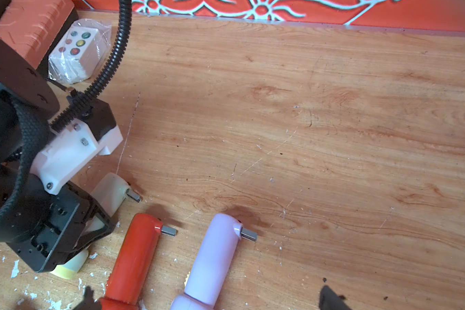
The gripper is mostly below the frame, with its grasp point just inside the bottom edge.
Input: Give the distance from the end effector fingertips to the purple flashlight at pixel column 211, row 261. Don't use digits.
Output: Six inches
